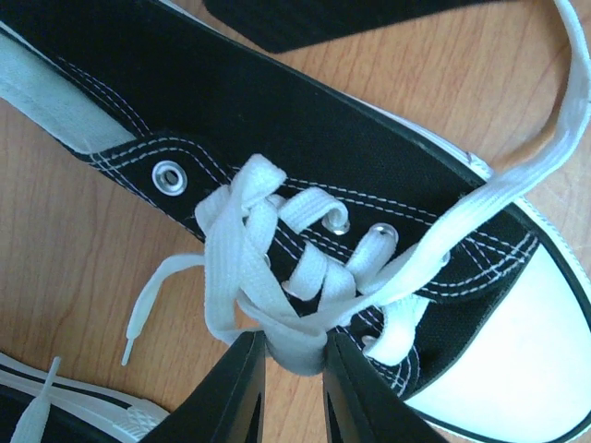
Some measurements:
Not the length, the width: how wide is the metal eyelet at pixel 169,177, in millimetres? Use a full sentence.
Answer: A gripper closing on the metal eyelet at pixel 169,177 needs an opening of about 10 millimetres.
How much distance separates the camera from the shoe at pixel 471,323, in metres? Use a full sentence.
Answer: The shoe at pixel 471,323 is at a depth of 0.111 metres.
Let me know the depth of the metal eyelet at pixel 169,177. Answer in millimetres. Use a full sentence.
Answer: The distance between the lens and the metal eyelet at pixel 169,177 is 101 millimetres.
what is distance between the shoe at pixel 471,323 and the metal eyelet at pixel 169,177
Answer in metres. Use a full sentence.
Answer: The estimated distance from the metal eyelet at pixel 169,177 to the shoe at pixel 471,323 is 0.101 metres.
